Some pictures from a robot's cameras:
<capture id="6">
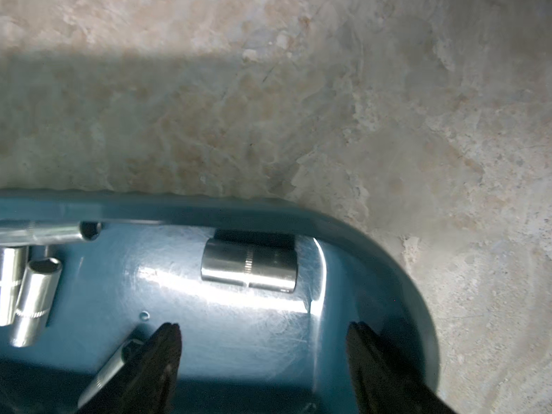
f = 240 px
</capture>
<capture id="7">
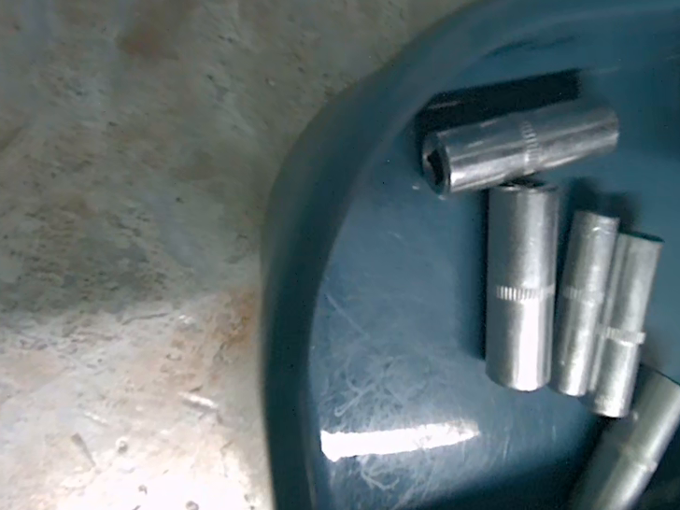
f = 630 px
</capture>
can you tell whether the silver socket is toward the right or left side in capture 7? right
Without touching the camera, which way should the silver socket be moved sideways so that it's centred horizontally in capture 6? right
